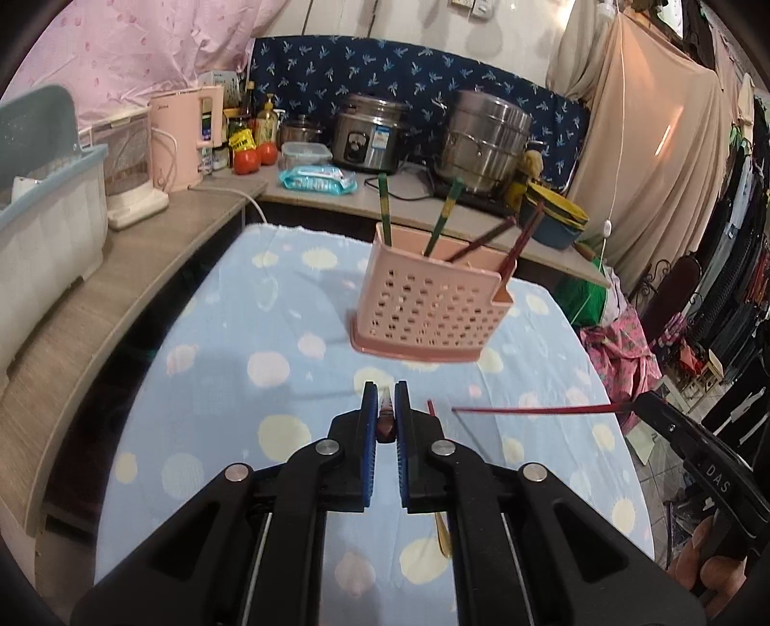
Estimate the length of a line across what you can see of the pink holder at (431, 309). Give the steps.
Physical span: about 15.9 cm
Edge pixels: (420, 360), (449, 237)
Span in the image = sqrt((449 - 420)^2 + (360 - 237)^2) = 126 px
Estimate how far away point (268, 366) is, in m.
0.312
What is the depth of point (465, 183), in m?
0.832
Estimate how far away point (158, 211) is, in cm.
43.1
